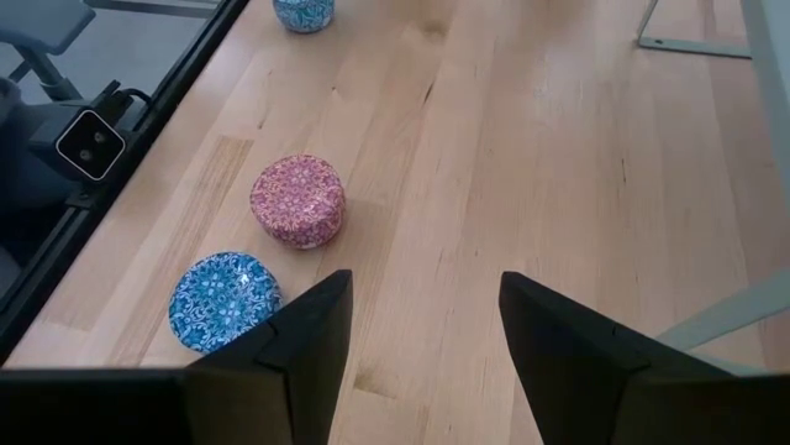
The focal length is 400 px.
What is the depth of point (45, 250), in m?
0.302
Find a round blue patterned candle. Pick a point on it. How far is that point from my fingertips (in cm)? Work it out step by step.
Where the fingertips would meet: at (431, 288), depth ≈ 10.9 cm
Round blue patterned candle: at (226, 298), depth ≈ 23.5 cm
Ahead = object depth - fingertip depth = 23.5 - 10.9 = 12.6 cm
Right of the fingertips ≈ -10.9 cm
Down from the fingertips ≈ 2.8 cm
Total distance = √(ahead² + right² + down²) = √(12.6² + (-10.9)² + 2.8²) = 16.9 cm
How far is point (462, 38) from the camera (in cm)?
39.2
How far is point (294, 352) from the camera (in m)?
0.063
